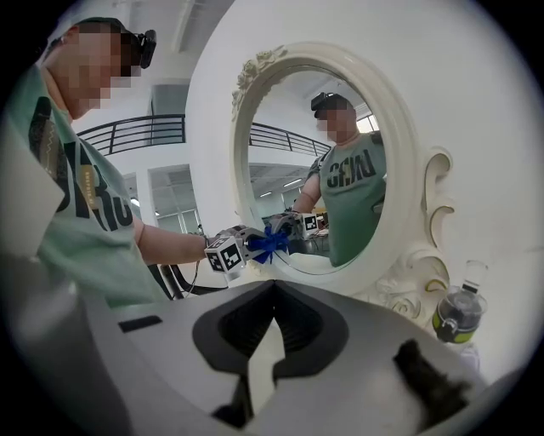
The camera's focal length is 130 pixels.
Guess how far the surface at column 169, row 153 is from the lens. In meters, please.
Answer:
1.932
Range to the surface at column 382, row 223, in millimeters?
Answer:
151
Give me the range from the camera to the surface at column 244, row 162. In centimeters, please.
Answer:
48.6
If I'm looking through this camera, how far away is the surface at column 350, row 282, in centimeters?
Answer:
20.9
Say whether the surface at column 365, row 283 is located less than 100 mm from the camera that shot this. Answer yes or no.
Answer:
No
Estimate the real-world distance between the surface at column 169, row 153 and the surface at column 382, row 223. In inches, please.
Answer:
121.9
